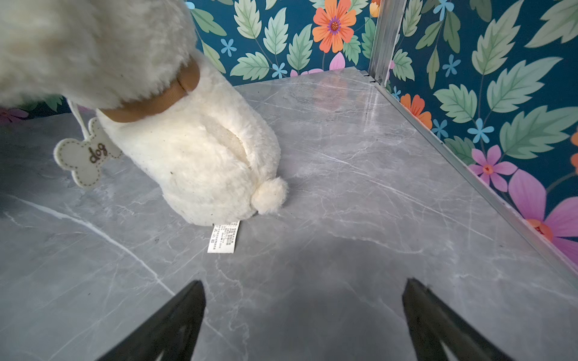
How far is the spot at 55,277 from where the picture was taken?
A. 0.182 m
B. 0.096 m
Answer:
A.
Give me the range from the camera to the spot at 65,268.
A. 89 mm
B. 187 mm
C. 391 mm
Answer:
B.
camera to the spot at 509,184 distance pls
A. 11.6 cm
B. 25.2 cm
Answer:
B.
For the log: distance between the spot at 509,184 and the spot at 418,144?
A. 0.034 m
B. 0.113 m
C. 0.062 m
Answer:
B.
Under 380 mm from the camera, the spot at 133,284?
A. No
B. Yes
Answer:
B.
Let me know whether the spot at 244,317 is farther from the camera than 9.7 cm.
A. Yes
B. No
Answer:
A.
